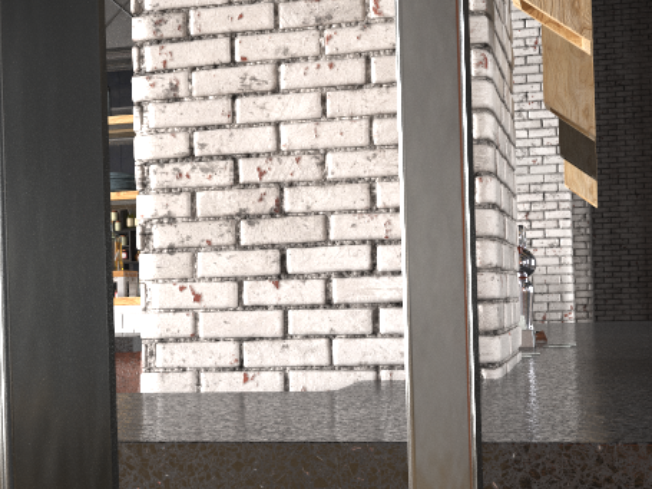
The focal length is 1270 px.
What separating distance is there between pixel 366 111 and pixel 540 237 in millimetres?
7052

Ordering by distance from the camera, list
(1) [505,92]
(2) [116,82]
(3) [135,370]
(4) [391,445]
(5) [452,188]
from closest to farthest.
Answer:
1. (5) [452,188]
2. (4) [391,445]
3. (1) [505,92]
4. (3) [135,370]
5. (2) [116,82]

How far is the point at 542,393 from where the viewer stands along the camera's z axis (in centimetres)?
232

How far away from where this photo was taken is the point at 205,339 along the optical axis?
2.88 m

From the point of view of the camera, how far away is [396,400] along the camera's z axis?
2238mm

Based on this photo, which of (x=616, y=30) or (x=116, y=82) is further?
(x=616, y=30)

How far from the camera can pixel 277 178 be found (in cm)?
286

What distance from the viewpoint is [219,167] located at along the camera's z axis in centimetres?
288

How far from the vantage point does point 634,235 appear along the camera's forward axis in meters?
16.3

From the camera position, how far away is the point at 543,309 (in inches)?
381

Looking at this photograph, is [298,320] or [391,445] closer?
[391,445]

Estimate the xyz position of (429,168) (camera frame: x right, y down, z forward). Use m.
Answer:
(0.06, -0.04, 0.72)

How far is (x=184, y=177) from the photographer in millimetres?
2900

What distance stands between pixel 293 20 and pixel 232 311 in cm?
67

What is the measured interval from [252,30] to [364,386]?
2.81ft

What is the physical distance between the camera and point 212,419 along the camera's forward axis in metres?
1.97

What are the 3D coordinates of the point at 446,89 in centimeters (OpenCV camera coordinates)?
(7, -9, 72)

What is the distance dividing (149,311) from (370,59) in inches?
29.9

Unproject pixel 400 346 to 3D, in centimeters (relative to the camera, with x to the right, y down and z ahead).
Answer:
(16, 22, 279)

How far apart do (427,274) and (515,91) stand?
9234 millimetres

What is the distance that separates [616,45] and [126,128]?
8.46 m

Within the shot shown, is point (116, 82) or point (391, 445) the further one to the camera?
point (116, 82)

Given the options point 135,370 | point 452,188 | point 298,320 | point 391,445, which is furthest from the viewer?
point 135,370
